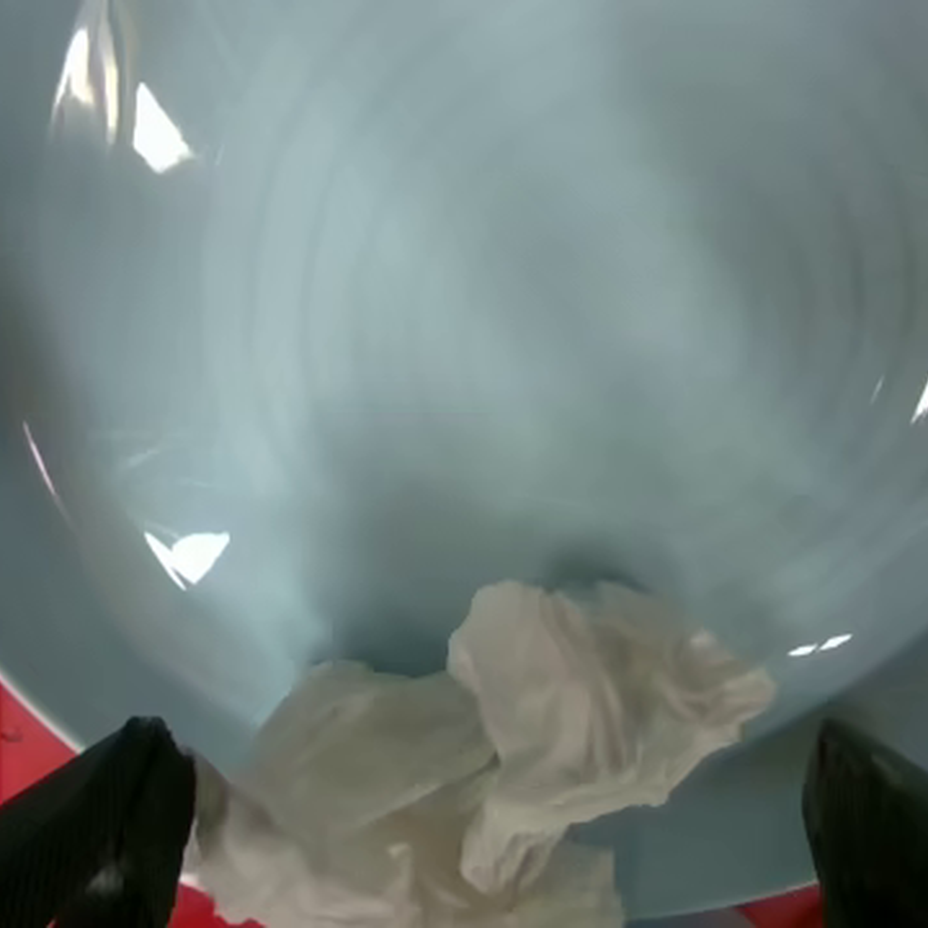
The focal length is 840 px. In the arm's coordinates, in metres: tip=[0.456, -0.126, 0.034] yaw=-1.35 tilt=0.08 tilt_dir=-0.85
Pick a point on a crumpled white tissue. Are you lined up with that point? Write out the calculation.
Crumpled white tissue: at (511, 735)
Where the gripper would land: (484, 686)
Offset right in the picture ~ 0.003 m
Offset up in the picture ~ -0.004 m
Picture right, in the arm's axes = (cos(yaw), sin(yaw)) = (cos(-1.35), sin(-1.35)) = (0.219, -0.976)
Picture up, in the arm's axes = (-sin(yaw), cos(yaw)) = (0.976, 0.219)
Move = offset right * picture right + offset up * picture up = 0.003 * (0.219, -0.976) + (-0.004) * (0.976, 0.219) = (-0.003, -0.004) m
Goal = tip + move = (0.456, -0.126) + (-0.003, -0.004) = (0.453, -0.130) m
Length of the move = sqrt((-0.003)**2 + (-0.004)**2) = 0.005 m
Lined up (within 0.02 m)? 0.005 < 0.02, so yes
